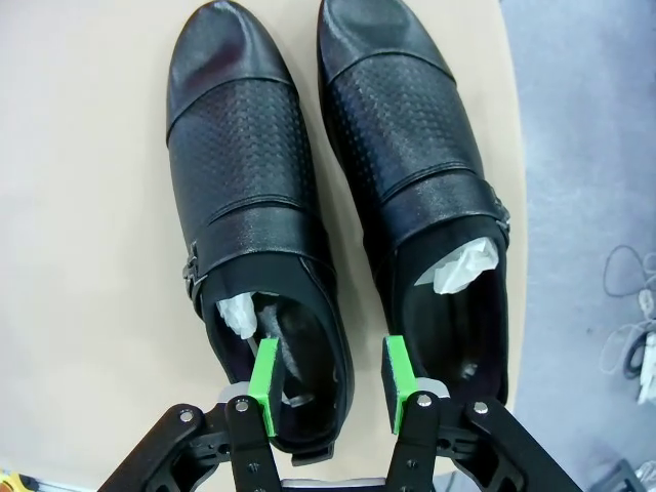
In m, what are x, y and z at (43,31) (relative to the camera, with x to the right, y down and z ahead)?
(-0.229, -0.179, 0.195)

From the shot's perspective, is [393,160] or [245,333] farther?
[245,333]

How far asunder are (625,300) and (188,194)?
5.849 ft

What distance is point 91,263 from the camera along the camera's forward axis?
247 mm

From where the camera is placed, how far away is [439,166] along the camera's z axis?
164 mm

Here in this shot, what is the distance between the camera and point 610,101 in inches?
41.51

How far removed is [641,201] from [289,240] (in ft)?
5.530

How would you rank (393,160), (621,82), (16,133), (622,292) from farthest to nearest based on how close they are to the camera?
(622,292) → (621,82) → (16,133) → (393,160)

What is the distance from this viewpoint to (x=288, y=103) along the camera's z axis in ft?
0.618

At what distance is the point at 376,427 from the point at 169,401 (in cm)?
17.9

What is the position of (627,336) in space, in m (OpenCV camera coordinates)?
(1.414, 0.393, 1.313)

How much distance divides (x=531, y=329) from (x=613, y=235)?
1.726 feet

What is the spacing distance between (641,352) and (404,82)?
79.34 inches

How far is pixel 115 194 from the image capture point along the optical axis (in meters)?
0.235

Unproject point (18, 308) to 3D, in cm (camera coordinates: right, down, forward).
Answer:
(-28.1, 5.0, 25.2)

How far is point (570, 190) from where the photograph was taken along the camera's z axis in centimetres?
113.6

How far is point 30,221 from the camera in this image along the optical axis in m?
0.235

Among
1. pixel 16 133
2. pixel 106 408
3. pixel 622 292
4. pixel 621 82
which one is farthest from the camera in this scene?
pixel 622 292

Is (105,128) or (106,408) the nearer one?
(105,128)

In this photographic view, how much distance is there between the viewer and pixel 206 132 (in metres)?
0.183

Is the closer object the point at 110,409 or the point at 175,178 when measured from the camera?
the point at 175,178

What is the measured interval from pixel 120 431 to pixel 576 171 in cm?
145.7

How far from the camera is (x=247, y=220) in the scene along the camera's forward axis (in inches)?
6.19
